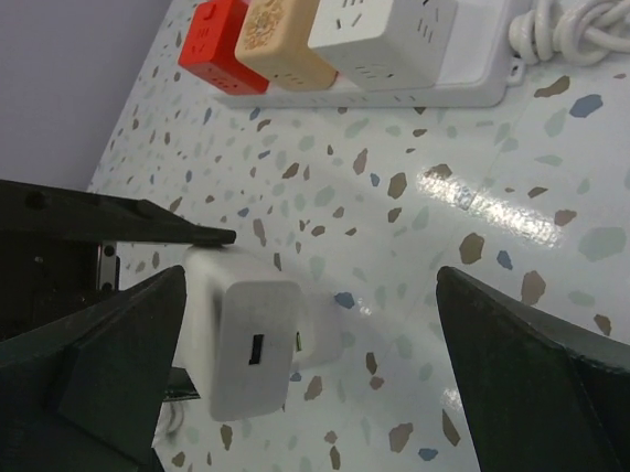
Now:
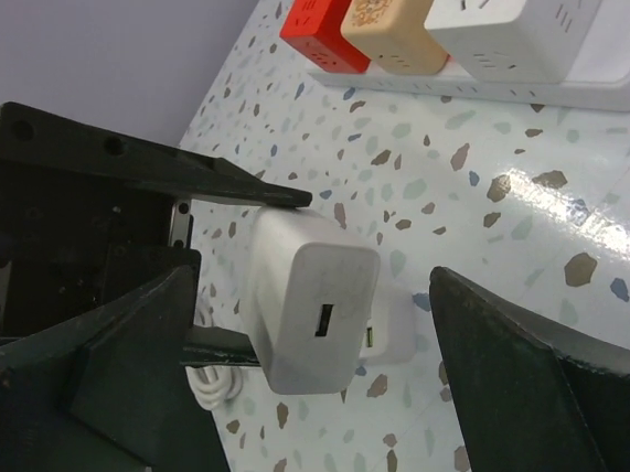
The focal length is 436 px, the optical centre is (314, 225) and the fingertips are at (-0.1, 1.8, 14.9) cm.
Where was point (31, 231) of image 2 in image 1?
out of view
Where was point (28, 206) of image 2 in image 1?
out of view
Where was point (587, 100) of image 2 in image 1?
[457, 100]
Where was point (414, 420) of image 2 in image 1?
[350, 413]
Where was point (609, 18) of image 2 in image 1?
[463, 28]
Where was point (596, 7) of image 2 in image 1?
[451, 19]
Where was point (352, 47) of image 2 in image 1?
[249, 70]
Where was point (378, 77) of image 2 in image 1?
[279, 96]
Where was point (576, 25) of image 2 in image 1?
[437, 36]
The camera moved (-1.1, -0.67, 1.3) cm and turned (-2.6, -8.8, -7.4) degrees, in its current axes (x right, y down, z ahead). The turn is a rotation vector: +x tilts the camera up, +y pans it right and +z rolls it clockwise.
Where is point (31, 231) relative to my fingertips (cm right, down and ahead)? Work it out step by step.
Match in image 1: out of view, so can't triangulate
Depth ≈ 17.4 cm
Right of the camera ≈ -11.5 cm
Down from the camera ≈ 0.2 cm
From the fingertips = (right, down, depth) - fingertips = (-11.5, 0.2, 17.4) - (-0.1, 1.8, 14.9) = (-11.4, -1.6, 2.5) cm
Would the fingertips close on that exact spot? no
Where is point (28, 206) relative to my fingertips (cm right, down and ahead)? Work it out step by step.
Match in image 1: out of view, so can't triangulate
Depth ≈ 17.2 cm
Right of the camera ≈ -11.5 cm
Down from the camera ≈ -0.7 cm
From the fingertips = (right, down, depth) - fingertips = (-11.5, -0.7, 17.2) - (-0.1, 1.8, 14.9) = (-11.4, -2.5, 2.3) cm
Would the fingertips close on that exact spot? no
